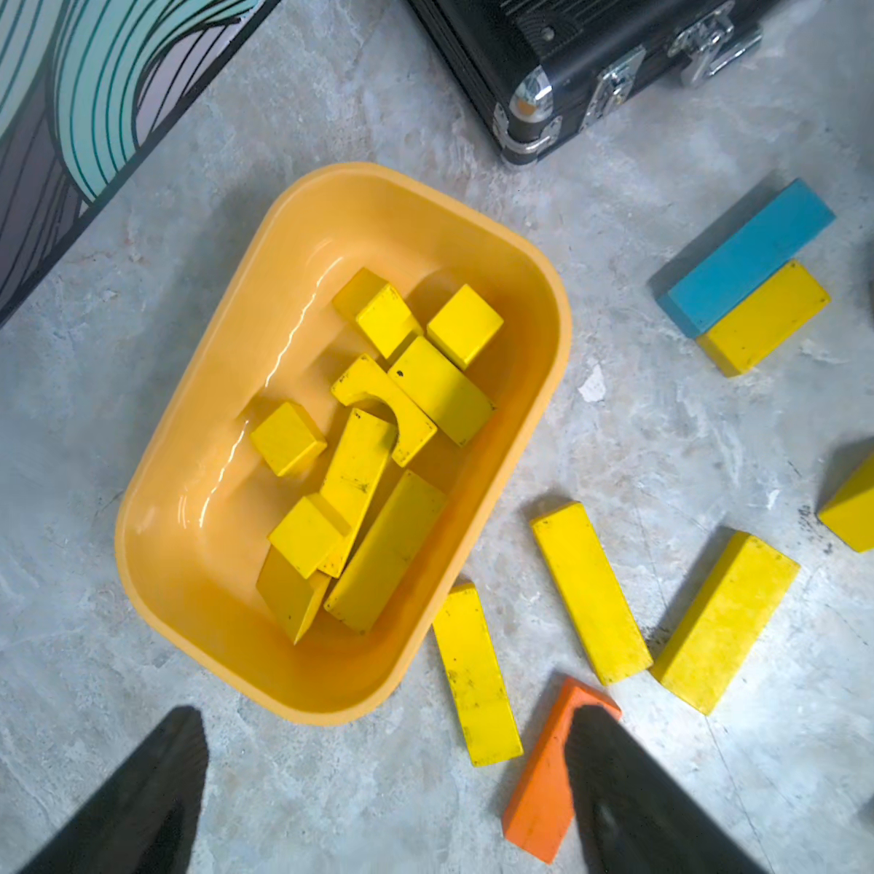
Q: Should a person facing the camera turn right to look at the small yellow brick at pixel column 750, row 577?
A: no
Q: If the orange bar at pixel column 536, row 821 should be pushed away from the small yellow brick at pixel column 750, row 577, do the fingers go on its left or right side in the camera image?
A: right
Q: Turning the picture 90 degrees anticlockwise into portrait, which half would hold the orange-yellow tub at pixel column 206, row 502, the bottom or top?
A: bottom
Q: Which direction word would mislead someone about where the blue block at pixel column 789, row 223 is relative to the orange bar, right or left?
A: left
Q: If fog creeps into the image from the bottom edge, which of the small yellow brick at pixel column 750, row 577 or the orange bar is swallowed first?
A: the orange bar
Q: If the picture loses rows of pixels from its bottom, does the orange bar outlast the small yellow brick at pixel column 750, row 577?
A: no
